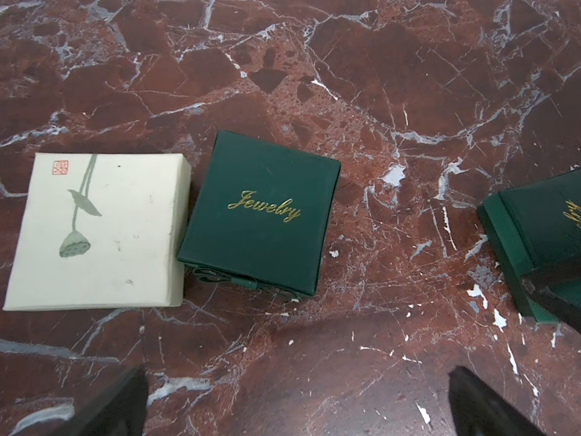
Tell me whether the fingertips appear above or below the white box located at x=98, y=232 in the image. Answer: Below
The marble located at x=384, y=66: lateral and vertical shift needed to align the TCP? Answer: Right 7.5 centimetres / up 7.9 centimetres
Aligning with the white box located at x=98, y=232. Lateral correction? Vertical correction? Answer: Left 11.8 centimetres / up 0.1 centimetres
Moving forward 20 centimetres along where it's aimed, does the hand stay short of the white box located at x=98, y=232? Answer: Nope
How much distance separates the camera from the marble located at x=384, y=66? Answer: ~26.7 centimetres
